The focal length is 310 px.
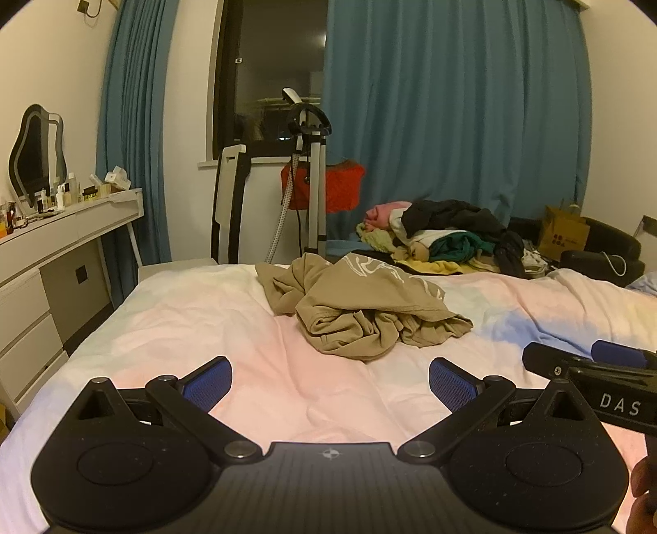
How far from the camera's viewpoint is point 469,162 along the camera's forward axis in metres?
1.430

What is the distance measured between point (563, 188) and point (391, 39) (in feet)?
4.449

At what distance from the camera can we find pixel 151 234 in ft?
5.049

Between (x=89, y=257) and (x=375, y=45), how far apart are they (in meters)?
1.939

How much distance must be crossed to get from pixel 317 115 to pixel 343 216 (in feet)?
1.816

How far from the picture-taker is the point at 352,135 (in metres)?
1.384

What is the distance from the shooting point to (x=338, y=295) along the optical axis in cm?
42.8

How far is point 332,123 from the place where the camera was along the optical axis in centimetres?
134.9

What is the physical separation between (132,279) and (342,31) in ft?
5.940

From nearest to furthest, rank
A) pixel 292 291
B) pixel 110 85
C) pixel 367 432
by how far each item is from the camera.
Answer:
pixel 367 432
pixel 292 291
pixel 110 85

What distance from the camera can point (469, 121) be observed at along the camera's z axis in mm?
1337

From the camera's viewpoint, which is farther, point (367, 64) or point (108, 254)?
point (108, 254)

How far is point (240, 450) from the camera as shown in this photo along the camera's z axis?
5.9cm

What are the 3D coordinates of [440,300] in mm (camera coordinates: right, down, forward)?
(192, 21, 512)

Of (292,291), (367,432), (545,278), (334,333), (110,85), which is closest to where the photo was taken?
(367,432)

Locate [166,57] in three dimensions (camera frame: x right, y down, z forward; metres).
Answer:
(-0.917, -1.287, 1.161)

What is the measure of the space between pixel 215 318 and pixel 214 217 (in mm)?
1036

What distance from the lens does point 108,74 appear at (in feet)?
3.556

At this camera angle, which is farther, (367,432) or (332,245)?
(332,245)

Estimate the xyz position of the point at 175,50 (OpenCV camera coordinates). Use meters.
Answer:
(-0.879, -1.352, 1.183)

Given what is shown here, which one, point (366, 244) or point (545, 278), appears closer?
point (545, 278)

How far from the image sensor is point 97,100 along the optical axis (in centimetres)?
113.4

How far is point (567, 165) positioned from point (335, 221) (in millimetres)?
1538
